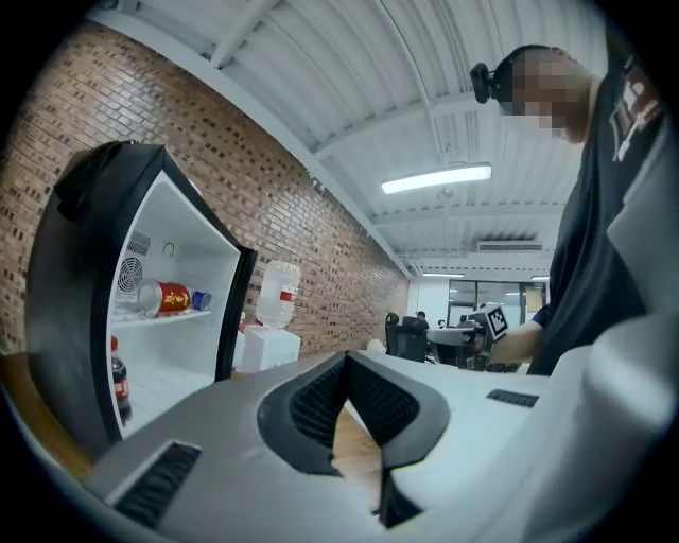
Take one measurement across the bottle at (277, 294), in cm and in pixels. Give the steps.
Actual size ≈ 23.1 cm
Endpoints: (261, 291), (295, 299)
Size in pixels = √((295 − 261)² + (299 − 291)²) = 35 px
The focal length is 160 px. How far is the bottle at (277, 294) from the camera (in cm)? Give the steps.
Depth = focal length × actual size ÷ size in pixels = 160 × 23.1 ÷ 35 = 105.6 cm
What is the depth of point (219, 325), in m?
0.407
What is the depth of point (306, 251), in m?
1.701
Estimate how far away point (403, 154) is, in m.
1.664
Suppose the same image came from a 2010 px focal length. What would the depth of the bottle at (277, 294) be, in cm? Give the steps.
Depth = focal length × actual size ÷ size in pixels = 2010 × 23.1 ÷ 35 = 1326.6 cm
